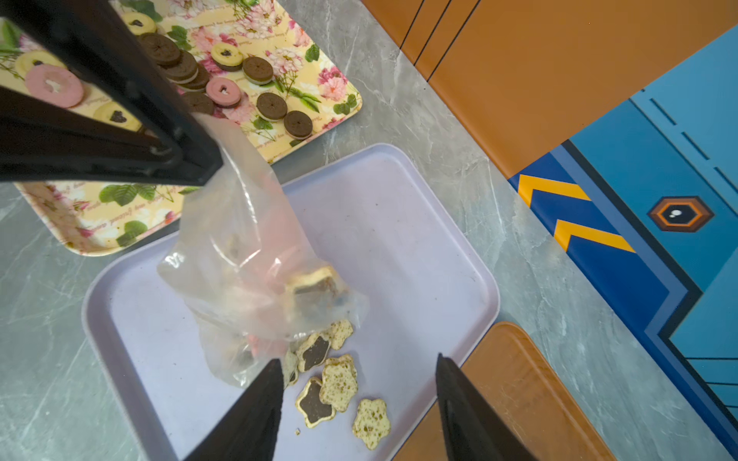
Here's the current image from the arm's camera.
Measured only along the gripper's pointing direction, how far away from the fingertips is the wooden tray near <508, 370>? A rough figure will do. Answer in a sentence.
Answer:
The forward distance from the fingertips along the tool axis to the wooden tray near <508, 370> is 113 millimeters.
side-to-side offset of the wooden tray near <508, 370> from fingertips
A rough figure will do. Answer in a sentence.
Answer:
Compared with the fingertips, the wooden tray near <508, 370> sits off to the side by 150 millimeters to the right.
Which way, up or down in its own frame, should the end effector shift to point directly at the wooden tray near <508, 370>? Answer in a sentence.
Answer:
To aim directly at the wooden tray near <508, 370>, the end effector must shift, in its own frame, down.
